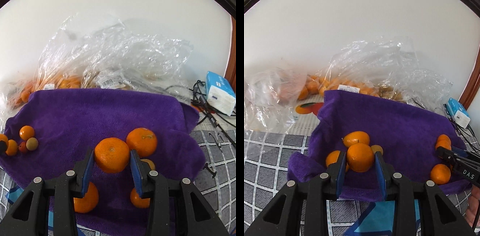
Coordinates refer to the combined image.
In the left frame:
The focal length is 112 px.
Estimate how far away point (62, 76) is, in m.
0.27
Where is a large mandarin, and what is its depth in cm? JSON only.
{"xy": [111, 157], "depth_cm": 10.1}
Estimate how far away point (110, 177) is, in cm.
13.1
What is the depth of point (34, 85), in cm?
29.6
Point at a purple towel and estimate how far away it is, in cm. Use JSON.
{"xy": [102, 112], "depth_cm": 20.7}
